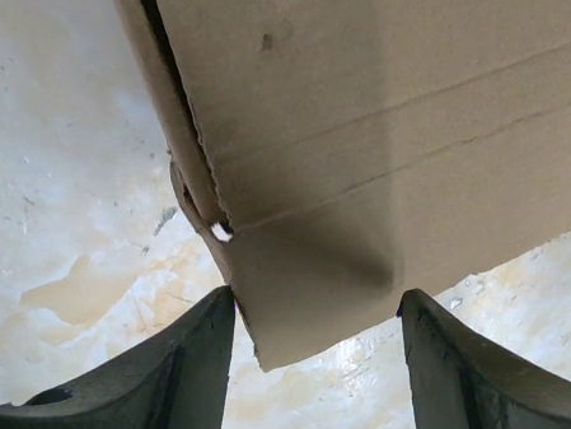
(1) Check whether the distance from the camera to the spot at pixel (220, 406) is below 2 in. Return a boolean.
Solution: false
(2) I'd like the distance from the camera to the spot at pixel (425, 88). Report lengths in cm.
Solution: 12.1 cm
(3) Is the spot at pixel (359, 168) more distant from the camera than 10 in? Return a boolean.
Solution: false
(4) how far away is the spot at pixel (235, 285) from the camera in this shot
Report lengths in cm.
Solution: 13.3 cm
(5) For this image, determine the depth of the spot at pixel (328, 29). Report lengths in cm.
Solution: 10.6 cm
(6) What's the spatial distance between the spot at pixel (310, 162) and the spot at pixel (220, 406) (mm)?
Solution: 66 mm
